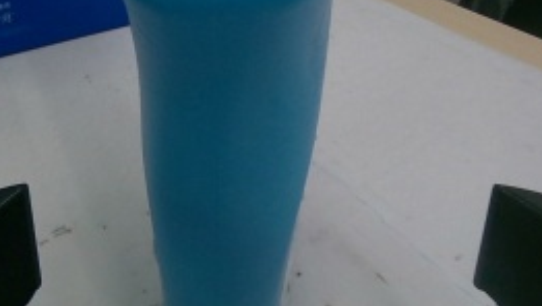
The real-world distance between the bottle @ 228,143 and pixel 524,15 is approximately 64.9 inches.
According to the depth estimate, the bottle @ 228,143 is 3.8 inches from the camera.
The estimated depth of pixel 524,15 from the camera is 58.7 inches.
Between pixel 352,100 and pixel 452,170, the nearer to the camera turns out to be pixel 452,170.
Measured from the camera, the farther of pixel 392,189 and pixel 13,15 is pixel 13,15.
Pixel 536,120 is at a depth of 12.0 inches.
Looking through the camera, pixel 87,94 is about 11.8 inches away.
